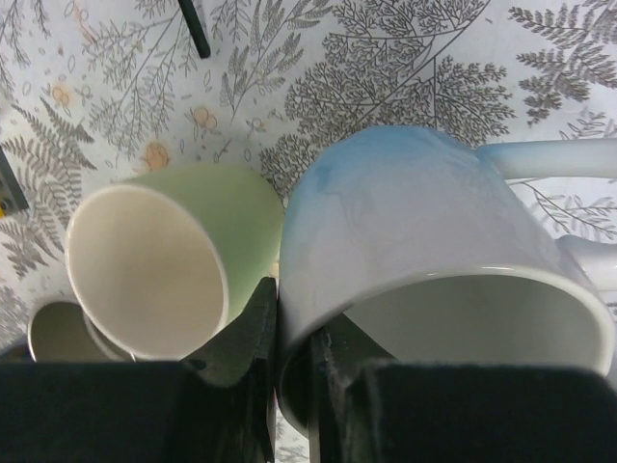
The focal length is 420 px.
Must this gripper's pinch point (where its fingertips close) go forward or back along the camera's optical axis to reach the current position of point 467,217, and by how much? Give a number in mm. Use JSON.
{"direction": "back", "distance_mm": 47}

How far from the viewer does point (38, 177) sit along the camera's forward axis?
0.30 metres

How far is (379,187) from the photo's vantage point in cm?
11.7

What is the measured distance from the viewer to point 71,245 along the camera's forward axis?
0.586 feet

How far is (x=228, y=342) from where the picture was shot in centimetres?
8.7

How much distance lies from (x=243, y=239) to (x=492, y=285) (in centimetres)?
9.9

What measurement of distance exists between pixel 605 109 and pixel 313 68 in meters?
0.14

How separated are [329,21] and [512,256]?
0.567 ft

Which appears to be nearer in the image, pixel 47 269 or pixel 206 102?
pixel 206 102

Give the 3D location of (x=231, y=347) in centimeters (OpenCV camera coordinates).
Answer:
(-1.6, 2.4, 8.4)

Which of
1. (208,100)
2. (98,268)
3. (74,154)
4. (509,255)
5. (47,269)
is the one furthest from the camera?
(47,269)

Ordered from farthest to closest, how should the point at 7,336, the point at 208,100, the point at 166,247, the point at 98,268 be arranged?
1. the point at 7,336
2. the point at 208,100
3. the point at 166,247
4. the point at 98,268

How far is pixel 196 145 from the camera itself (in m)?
0.26

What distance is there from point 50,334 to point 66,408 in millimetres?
259

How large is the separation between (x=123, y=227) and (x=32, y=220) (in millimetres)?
181

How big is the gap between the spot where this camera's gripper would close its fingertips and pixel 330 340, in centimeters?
6.2

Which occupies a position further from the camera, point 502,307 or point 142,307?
point 142,307

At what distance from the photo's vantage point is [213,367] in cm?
7.2

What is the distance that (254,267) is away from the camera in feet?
0.61

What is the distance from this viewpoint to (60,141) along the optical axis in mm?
287

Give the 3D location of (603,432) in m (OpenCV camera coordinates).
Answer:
(0.022, 0.015, 0.032)

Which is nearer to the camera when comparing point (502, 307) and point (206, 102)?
point (502, 307)

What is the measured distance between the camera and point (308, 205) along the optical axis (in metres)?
0.13

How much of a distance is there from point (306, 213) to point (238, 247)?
54 millimetres

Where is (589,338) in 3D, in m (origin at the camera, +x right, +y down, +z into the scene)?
(0.075, 0.029, 0.113)

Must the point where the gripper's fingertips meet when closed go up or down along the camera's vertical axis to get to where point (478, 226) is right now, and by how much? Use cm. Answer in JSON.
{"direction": "up", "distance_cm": 2.1}

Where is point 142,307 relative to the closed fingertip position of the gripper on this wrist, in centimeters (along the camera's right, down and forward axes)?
(-7.4, 1.6, 4.7)
